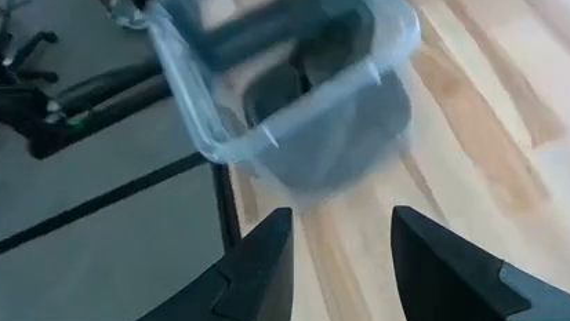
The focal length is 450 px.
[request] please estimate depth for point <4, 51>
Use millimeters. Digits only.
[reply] 2613
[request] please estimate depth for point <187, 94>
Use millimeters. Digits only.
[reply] 389
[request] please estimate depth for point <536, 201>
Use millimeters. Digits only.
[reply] 360
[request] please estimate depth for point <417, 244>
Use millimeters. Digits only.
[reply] 86
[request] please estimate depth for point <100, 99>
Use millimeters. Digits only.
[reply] 656
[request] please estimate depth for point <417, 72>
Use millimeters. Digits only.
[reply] 477
